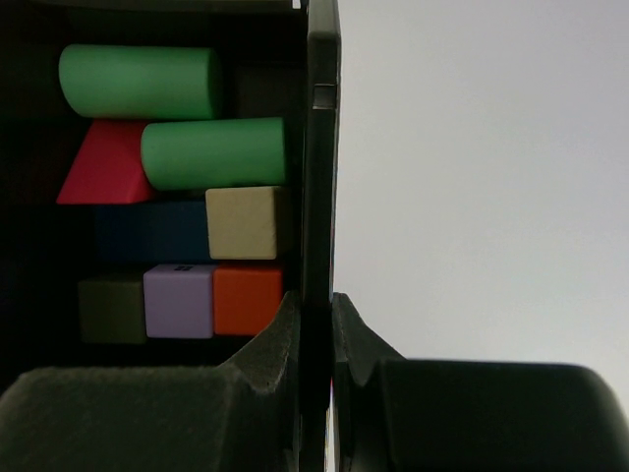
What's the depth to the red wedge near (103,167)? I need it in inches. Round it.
6 inches
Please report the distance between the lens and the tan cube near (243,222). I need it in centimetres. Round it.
16 centimetres
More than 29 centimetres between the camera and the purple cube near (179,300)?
no
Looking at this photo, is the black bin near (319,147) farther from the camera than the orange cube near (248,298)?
no
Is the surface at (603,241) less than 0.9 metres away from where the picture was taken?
yes
